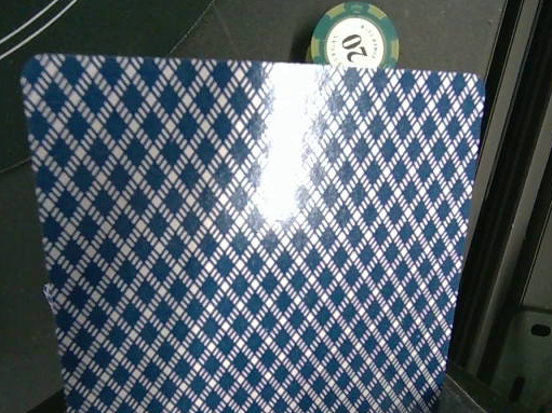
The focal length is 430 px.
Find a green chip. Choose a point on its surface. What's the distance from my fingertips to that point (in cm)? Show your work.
Where the fingertips would meet: at (276, 374), depth ≈ 9.6 cm
Green chip: at (355, 36), depth ≈ 18.7 cm
Forward = object depth − fingertip depth = 18.7 − 9.6 = 9.1 cm
Right of the fingertips ≈ 3.6 cm
Down from the fingertips ≈ -11.8 cm
Straight-line distance = √(forward² + right² + down²) = √(9.1² + 3.6² + (-11.8)²) = 15.3 cm
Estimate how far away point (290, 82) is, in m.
0.062
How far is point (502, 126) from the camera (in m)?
0.220
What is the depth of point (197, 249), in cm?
6.6
